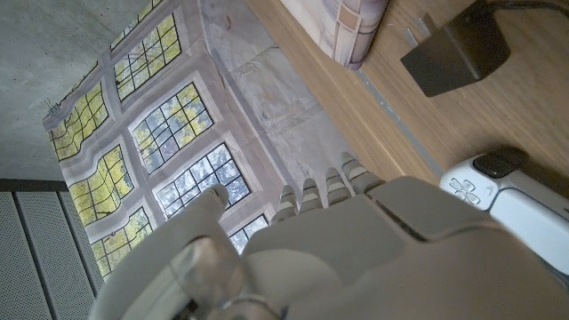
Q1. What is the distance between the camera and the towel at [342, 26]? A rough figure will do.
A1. 0.22 m.

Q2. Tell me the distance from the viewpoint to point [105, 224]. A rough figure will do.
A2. 0.67 m.

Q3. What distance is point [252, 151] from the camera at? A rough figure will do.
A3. 0.58 m.

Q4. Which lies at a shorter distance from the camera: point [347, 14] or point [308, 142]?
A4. Point [347, 14].

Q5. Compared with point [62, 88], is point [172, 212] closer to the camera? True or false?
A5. True.

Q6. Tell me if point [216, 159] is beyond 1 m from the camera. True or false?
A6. False.

